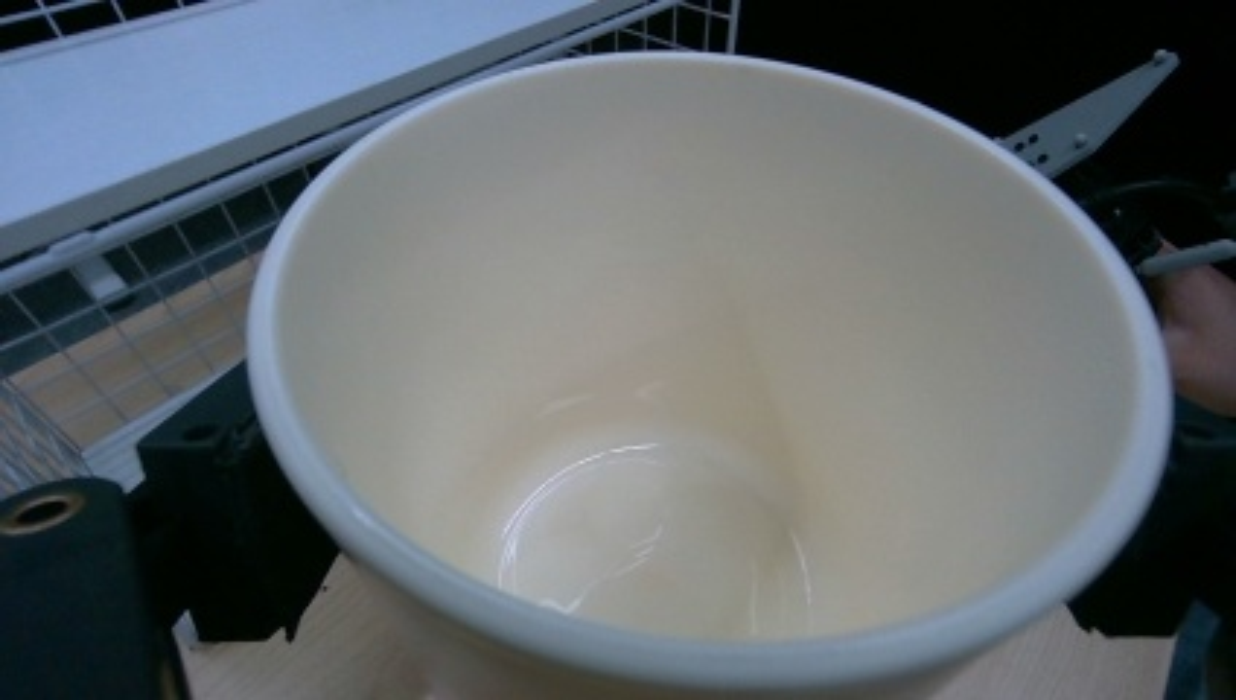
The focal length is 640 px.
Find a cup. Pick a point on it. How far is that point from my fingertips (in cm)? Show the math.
Where the fingertips would meet: at (674, 361), depth ≈ 11.2 cm
Cup: at (706, 351), depth ≈ 15.6 cm
Forward = object depth − fingertip depth = 15.6 − 11.2 = 4.4 cm
Right of the fingertips ≈ 1.2 cm
Down from the fingertips ≈ -0.2 cm
Total distance = √(forward² + right² + down²) = √(4.4² + 1.2² + (-0.2)²) = 4.6 cm
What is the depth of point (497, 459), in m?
0.148
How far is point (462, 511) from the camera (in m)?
0.137
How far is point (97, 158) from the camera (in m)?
0.192
